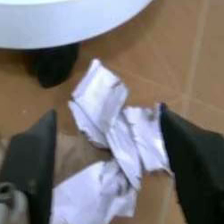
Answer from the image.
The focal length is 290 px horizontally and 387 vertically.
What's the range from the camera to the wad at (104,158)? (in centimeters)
I'd estimate 31.7 cm.
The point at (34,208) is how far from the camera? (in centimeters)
9.1 cm or so.
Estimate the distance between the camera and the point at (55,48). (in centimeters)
The camera is 33.8 cm from the point at (55,48).
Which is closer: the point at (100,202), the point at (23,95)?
That's the point at (100,202).
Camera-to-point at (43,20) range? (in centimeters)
Roughly 28.6 cm from the viewpoint.
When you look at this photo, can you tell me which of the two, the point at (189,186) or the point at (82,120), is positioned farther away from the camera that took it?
the point at (82,120)
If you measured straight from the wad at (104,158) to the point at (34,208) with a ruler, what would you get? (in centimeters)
My estimate is 22.7 cm.
